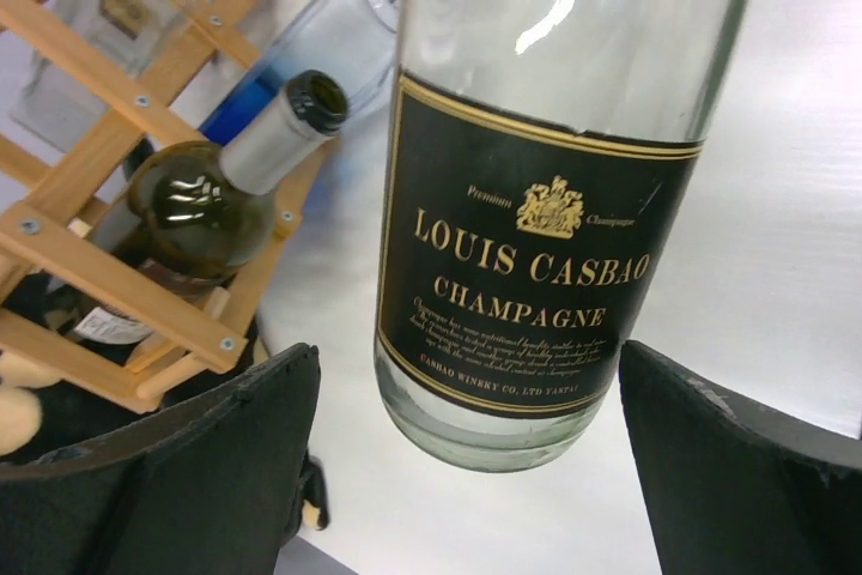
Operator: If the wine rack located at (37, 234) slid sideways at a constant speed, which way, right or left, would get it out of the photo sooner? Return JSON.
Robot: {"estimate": "left"}
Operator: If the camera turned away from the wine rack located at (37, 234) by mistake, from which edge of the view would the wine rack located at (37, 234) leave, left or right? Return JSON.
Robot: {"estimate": "left"}
